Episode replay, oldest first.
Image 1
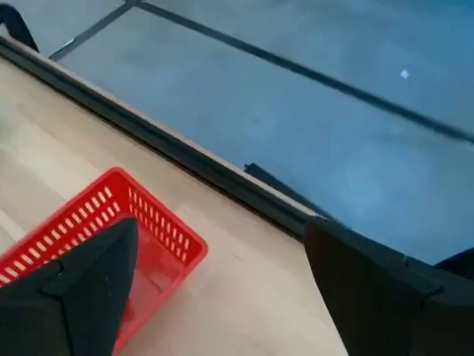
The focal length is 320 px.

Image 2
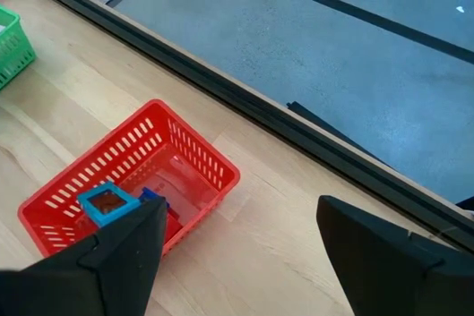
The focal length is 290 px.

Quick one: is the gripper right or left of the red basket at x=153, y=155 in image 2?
right
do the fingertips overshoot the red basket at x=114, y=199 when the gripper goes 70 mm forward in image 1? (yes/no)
no
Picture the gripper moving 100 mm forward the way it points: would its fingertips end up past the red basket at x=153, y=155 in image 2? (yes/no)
no
